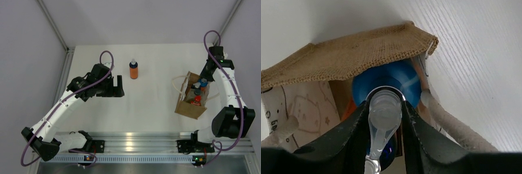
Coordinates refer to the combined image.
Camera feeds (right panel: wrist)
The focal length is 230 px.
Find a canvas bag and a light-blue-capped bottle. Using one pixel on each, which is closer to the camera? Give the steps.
Canvas bag: pixel (344, 58), depth: about 19.3 cm
Light-blue-capped bottle: pixel (401, 79), depth: about 17.0 cm
Comparison: 17.0 < 19.3
Answer: light-blue-capped bottle
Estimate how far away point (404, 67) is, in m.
0.17
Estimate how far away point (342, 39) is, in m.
0.29
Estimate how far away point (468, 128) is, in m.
0.12
